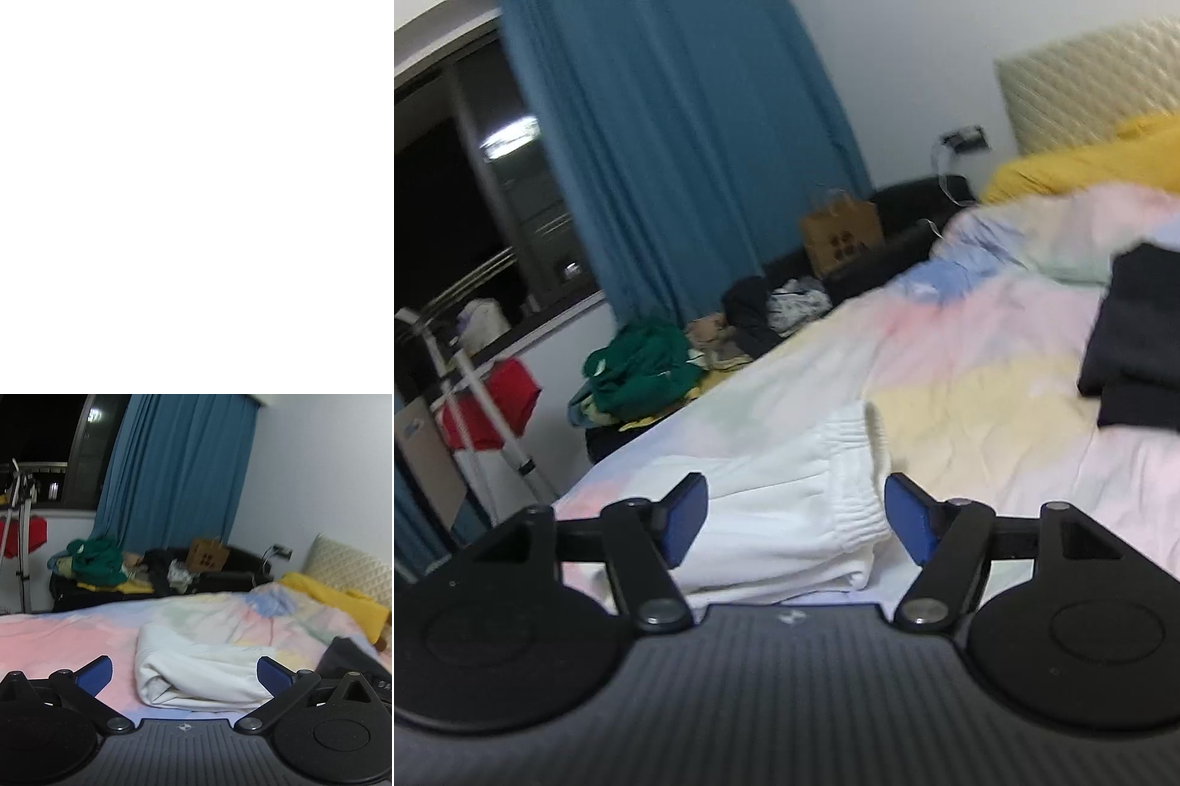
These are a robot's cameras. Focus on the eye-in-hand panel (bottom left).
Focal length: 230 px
Which is nearer to us in this shot, the red garment @ (32,535) or the brown paper bag @ (207,557)? Answer: red garment
For this image, determine the depth of the quilted cream headboard @ (364,581). In metres, please. A rough figure will do. Just the number. Answer: 1.2
Looking at this photo, what's the depth of point (170,701), in metres? A rough figure will do. Just the number. Answer: 0.4
Please tell me the depth of point (77,432) as seen from the camera. In metres, please. A rough figure will do. Just the number. Answer: 1.4
What distance separates point (315,443) from the camera, in metres? A rough figure will do. Just the number. Answer: 1.5
Please estimate how far the red garment @ (32,535) lies from the brown paper bag @ (207,557). In metres, please. A rough figure will do. Just the number. Answer: 1.4
Compute the depth of point (158,608) in camera coordinates. In metres, please. A rough figure will do. Just the number. Answer: 0.8
